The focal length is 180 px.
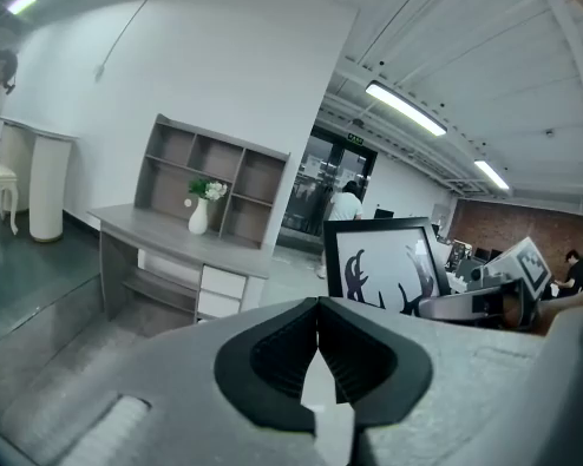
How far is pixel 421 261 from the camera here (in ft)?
0.596

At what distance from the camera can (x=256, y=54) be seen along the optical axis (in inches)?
35.43

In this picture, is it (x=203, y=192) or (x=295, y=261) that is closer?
(x=203, y=192)

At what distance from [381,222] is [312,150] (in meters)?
3.761

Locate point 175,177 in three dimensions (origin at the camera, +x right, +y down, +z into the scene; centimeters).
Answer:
(-78.6, -34.6, 107.8)

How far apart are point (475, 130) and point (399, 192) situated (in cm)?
243.4

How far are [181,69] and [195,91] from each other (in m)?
0.250

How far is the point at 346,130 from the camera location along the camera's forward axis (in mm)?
3085

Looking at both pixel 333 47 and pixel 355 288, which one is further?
pixel 333 47

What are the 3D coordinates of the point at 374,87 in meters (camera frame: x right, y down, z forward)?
(0.835, -1.530, 1.372)

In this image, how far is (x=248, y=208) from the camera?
1.168 meters

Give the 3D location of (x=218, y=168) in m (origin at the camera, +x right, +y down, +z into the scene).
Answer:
(-0.478, -0.406, 1.086)

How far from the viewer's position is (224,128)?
1029mm

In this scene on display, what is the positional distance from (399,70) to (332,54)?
3.857 ft

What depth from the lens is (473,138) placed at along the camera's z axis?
1732mm

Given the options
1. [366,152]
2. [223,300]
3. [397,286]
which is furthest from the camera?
[366,152]

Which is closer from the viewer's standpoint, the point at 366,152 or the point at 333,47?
the point at 333,47

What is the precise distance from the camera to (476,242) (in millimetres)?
3246

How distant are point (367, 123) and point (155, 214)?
11.351ft

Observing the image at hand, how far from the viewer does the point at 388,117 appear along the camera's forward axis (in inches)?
92.54

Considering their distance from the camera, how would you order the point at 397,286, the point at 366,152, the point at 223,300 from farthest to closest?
the point at 366,152 → the point at 223,300 → the point at 397,286

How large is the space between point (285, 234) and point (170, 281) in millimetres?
2791

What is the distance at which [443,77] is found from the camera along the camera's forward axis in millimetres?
1075
